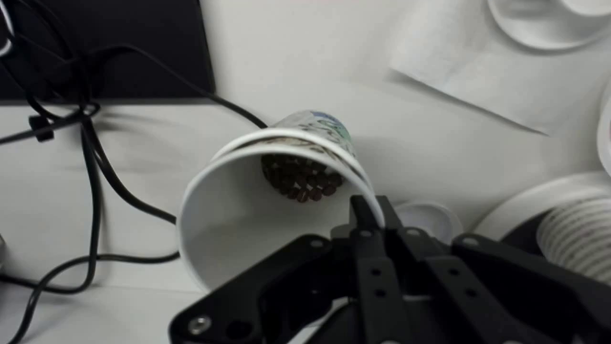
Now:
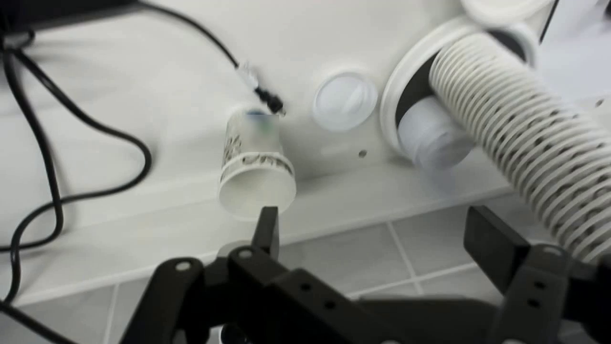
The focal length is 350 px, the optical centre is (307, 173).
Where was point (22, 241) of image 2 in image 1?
[50, 285]
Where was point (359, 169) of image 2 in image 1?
hidden
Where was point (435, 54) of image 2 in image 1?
[549, 211]
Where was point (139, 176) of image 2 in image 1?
[173, 255]
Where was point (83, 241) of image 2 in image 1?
[105, 303]
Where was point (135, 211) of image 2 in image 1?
[163, 286]
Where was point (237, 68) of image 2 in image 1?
hidden
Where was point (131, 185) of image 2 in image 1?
[164, 260]
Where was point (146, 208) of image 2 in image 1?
[175, 286]
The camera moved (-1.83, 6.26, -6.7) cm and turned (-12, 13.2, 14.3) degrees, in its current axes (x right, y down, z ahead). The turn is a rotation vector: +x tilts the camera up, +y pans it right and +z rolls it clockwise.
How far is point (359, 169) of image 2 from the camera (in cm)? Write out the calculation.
In image 1: hidden, so can't triangulate
Depth: about 58.1 cm
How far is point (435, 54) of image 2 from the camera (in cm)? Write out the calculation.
In image 1: (549, 211)
Lens distortion: small
Without the rotation = (549, 211) rotated by (12, -13.2, -14.3) degrees = (441, 92)
Parallax in y = 92 - 54 = 38 px
Pixels from centre = 92 - 173 = -81 px
Depth = (focal length * move down - pixels from centre * move ahead) / parallax = (350 * 6.26 - (-81) * (-6.7)) / 38 = (2191 - 542.7) / 38 = 1648.3 / 38 = 43.4 cm
